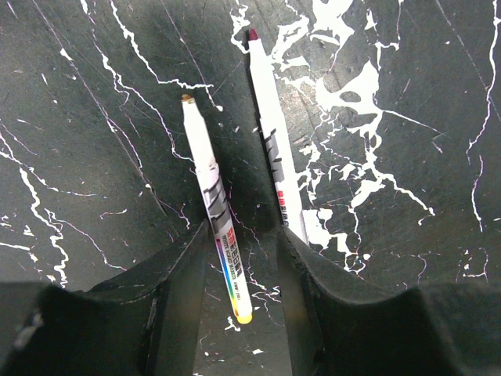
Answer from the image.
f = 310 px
Query: What is the projected distance from the fingertips to the dark-red-tipped pen at (274, 150) along the approach direction (millimetres)? Leave out the unit.
Result: 14
Query: Are the gripper fingertips closer than 10 mm to the yellow-ended pen at (212, 200)? Yes or no?
Result: no
Query: Sighting down the gripper, is the dark-red-tipped pen at (274, 150) within 30 mm of that line? Yes or no?
Result: no
